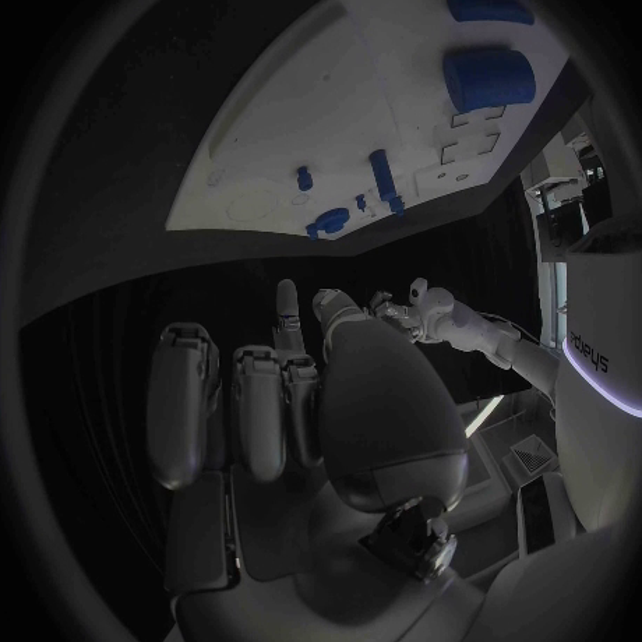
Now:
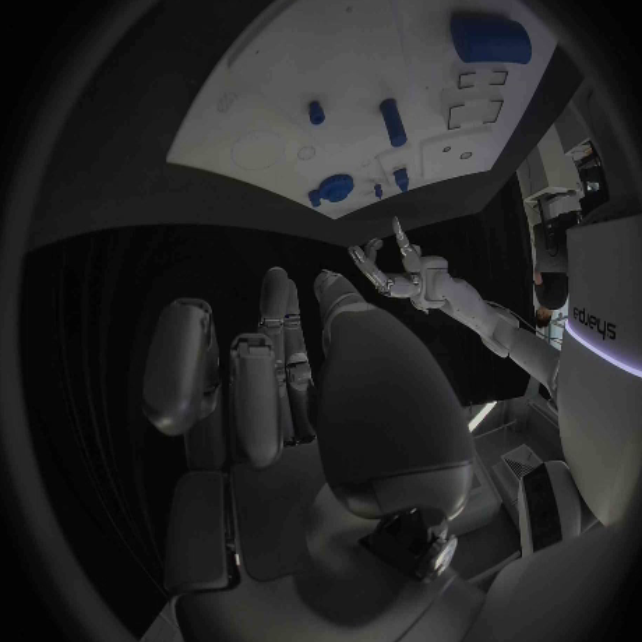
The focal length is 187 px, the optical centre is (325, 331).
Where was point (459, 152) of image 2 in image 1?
[455, 176]
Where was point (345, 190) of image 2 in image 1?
[341, 222]
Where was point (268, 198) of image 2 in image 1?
[267, 236]
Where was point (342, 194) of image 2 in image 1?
[339, 226]
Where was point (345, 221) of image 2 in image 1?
[344, 239]
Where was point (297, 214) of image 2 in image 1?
[297, 242]
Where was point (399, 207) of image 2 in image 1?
[397, 222]
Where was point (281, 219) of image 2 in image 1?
[281, 248]
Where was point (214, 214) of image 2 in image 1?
[216, 256]
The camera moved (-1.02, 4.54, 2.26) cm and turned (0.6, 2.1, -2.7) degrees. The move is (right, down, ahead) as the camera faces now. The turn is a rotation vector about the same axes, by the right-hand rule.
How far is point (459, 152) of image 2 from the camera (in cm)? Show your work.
Same point in image 1: (455, 176)
Lens distortion: too large to triangulate
Depth by eye: about 20.2 cm
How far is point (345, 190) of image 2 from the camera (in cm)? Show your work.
Same point in image 1: (341, 222)
Lens distortion: too large to triangulate
Depth by eye: about 27.9 cm
